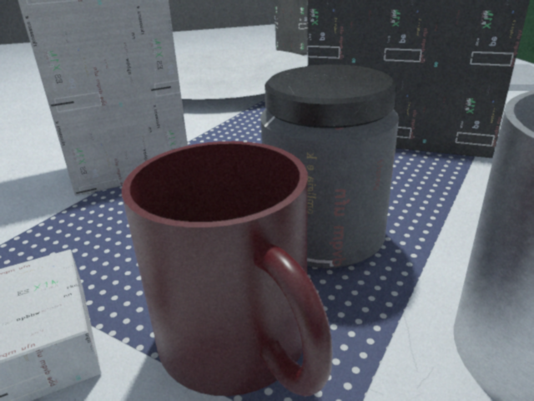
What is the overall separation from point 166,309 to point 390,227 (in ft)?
0.577

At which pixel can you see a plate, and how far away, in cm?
[231, 72], 65.6 cm

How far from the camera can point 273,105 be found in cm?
23.2

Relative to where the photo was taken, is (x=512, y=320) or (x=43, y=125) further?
(x=43, y=125)

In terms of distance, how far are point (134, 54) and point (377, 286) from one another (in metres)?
0.233

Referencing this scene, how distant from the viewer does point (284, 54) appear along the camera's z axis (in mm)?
686

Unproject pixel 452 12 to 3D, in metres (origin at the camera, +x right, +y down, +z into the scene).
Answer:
(0.142, -0.143, 0.343)

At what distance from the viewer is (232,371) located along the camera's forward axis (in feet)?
0.611

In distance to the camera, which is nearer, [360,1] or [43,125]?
[360,1]

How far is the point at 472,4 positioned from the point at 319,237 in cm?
22.5

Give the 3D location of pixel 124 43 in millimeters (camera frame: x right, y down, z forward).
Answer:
(-101, -111, 320)

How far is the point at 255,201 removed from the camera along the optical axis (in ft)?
0.734

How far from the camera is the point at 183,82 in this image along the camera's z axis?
619 millimetres

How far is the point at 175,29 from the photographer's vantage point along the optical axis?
99.7 cm

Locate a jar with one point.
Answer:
[337,153]

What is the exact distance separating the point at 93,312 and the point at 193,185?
9.2 cm

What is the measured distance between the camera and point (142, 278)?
185 mm

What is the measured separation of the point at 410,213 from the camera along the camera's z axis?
0.315 m
